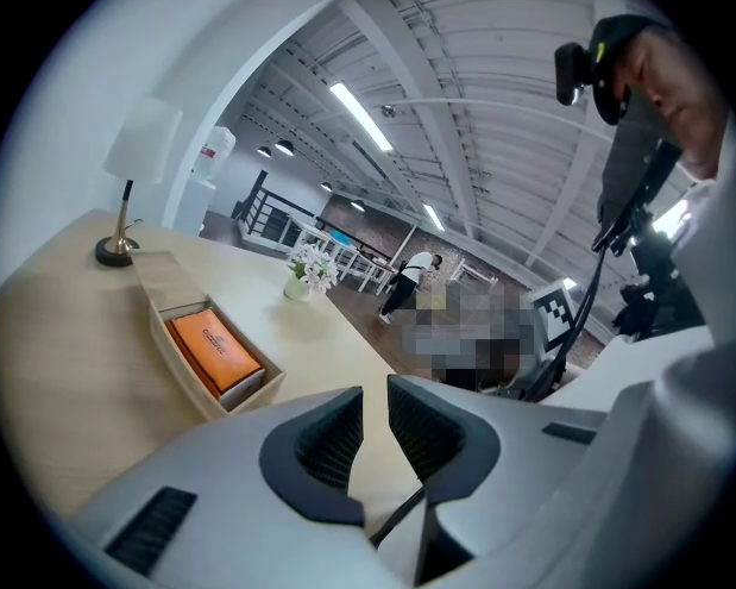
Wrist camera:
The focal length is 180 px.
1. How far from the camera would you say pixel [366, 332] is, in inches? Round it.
100 in.
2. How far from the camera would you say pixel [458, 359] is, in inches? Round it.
6 in.
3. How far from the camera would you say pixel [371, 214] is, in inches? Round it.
187 in.
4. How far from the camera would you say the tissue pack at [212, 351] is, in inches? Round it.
8 in.
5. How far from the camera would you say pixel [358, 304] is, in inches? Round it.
131 in.
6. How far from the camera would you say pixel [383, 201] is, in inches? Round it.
184 in.
